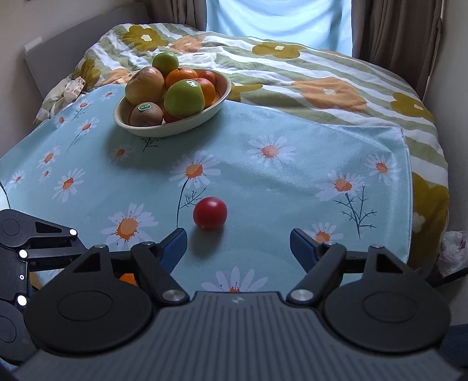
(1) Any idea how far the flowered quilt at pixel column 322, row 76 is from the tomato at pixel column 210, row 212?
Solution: Roughly 85 centimetres
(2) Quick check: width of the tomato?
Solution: Roughly 3 centimetres
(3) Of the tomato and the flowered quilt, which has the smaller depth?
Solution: The tomato
